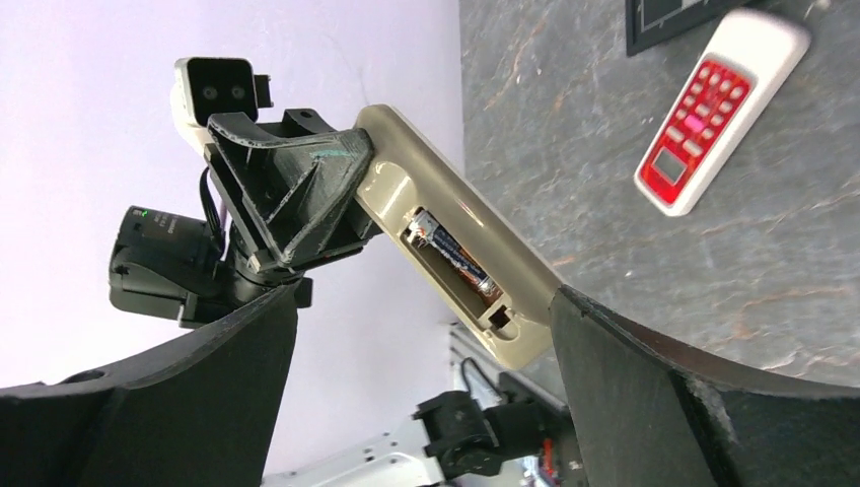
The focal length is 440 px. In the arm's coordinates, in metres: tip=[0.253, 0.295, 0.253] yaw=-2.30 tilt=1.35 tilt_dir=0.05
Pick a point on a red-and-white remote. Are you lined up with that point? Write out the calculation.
Red-and-white remote: pixel (757, 48)
Spot straight below the gripper: right of the image
Gap right in the image ≈ -0.056 m
Gap up in the image ≈ 0.119 m
Image right, in the arm's axes = (cos(yaw), sin(yaw)) = (cos(-2.30), sin(-2.30)) = (-0.666, -0.746)
Image up, in the arm's axes = (-sin(yaw), cos(yaw)) = (0.746, -0.666)
Move = gap right × image right + gap up × image up = -0.056 × (-0.666, -0.746) + 0.119 × (0.746, -0.666) = (0.126, -0.037) m
Goal = tip + move = (0.253, 0.295) + (0.126, -0.037) = (0.379, 0.258) m
Distance to move = √(0.126² + (-0.037)²) = 0.131 m
Lined up (within 0.02 m)? 0.131 ≥ 0.02, so no
